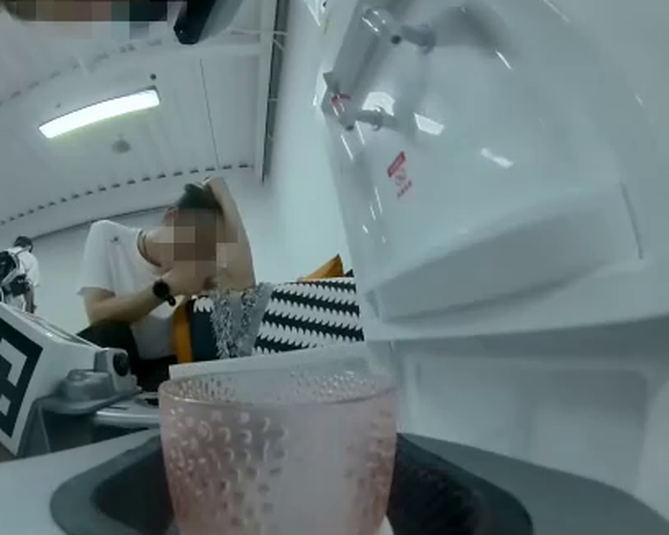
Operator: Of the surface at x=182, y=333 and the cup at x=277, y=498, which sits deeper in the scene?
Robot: The surface at x=182, y=333
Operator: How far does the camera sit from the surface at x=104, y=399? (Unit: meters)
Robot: About 0.095 meters
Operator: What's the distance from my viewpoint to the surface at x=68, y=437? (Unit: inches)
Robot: About 2.8 inches
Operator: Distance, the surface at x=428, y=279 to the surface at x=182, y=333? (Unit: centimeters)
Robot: About 62.4 centimeters
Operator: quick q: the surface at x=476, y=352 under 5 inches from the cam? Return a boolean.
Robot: False
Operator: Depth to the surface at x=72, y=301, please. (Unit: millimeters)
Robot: About 2303 millimeters
